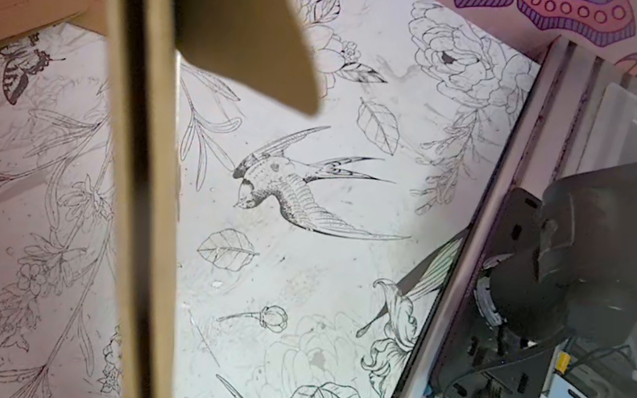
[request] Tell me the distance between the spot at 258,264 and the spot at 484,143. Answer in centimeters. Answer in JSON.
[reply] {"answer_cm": 26.3}
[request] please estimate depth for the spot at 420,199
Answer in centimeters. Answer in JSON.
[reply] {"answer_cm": 53.9}
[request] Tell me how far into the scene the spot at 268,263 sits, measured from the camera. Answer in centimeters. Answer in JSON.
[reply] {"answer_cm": 46.0}
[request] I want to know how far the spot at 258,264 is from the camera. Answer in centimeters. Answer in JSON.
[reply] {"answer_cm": 45.7}
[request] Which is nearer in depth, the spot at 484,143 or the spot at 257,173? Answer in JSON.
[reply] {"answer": "spot at 257,173"}
